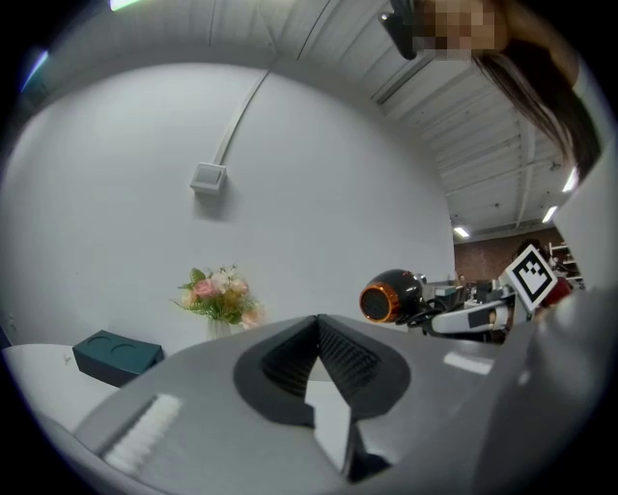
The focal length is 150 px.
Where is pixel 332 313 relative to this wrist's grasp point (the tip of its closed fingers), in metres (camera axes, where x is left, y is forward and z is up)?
(-0.075, 0.386, -0.194)

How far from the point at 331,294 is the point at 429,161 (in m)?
1.675

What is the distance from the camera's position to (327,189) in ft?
1.810

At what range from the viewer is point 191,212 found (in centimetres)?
35.5

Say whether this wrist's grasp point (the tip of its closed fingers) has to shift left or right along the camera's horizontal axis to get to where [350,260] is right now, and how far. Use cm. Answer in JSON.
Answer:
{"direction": "right", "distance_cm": 14.9}

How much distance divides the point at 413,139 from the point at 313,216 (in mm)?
1477

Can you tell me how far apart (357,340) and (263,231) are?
0.418 m

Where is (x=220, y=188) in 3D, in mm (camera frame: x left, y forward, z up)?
(264, 376, 172)

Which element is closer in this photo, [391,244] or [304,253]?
[304,253]

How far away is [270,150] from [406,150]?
42.89 inches

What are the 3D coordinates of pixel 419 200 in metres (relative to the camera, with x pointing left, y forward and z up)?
(-0.774, 0.860, 0.319)

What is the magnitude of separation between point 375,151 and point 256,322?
983mm

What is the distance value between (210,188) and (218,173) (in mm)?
52

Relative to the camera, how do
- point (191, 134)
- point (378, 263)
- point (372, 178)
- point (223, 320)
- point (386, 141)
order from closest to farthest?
point (223, 320), point (191, 134), point (378, 263), point (372, 178), point (386, 141)

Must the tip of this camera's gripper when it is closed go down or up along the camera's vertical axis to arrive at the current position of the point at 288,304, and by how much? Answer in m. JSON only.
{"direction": "down", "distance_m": 0.132}

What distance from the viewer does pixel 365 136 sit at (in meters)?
0.711

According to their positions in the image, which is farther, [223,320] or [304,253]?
[304,253]

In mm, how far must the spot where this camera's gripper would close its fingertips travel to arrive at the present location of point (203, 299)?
253

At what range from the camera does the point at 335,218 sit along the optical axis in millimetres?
549

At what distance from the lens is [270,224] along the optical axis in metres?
0.449

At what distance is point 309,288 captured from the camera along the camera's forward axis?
0.475 meters

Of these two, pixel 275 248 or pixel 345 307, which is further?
pixel 345 307

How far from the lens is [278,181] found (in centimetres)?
47.5

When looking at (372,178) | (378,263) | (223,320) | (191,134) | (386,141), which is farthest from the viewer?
(386,141)

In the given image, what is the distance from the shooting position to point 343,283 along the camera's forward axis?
0.528 meters

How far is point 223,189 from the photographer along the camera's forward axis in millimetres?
399

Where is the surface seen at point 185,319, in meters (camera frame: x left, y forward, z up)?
(0.351, 0.312, -0.209)
